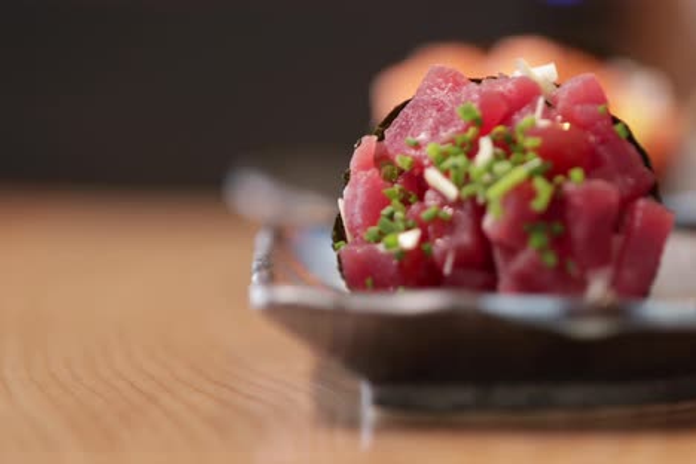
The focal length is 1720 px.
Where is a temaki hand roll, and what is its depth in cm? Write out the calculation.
Location: (501, 192)
Opposite edges: (344, 189), (656, 192)
Apparent size = sqrt((656 - 344)^2 + (192 - 189)^2) = 312 px
True size: about 5.5 cm
Depth = focal length * true size / apparent size = 1720 * 5.5 / 312 = 30.3 cm
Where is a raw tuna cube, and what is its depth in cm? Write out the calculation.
Location: (641, 247)
Opposite edges: (628, 296), (653, 201)
Apparent size = sqrt((653 - 628)^2 + (296 - 201)^2) = 98 px
True size: about 1.7 cm
Depth = focal length * true size / apparent size = 1720 * 1.7 / 98 = 29.8 cm
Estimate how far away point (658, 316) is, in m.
0.273
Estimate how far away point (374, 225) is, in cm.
31.6
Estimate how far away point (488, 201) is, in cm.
29.2
